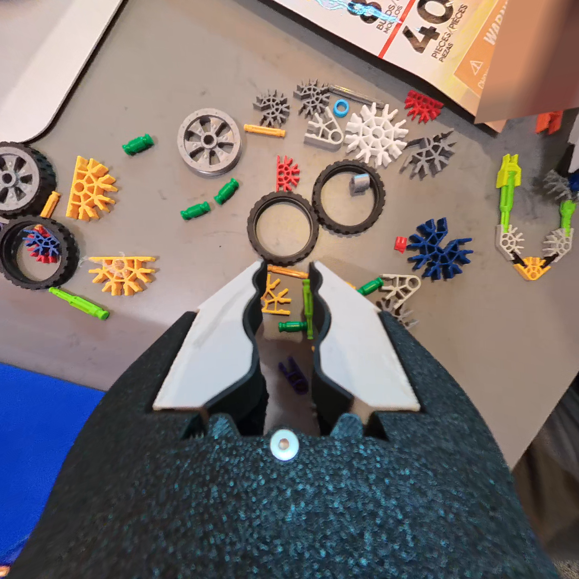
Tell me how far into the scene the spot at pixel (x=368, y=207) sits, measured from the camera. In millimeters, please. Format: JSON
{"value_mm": 154}

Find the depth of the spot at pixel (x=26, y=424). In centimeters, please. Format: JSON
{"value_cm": 10.3}

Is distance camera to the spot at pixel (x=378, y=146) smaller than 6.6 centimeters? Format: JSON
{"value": false}

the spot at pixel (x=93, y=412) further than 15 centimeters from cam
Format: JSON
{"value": false}

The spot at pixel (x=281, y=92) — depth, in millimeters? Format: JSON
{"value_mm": 150}

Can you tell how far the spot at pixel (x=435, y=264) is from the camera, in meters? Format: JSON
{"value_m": 0.147}

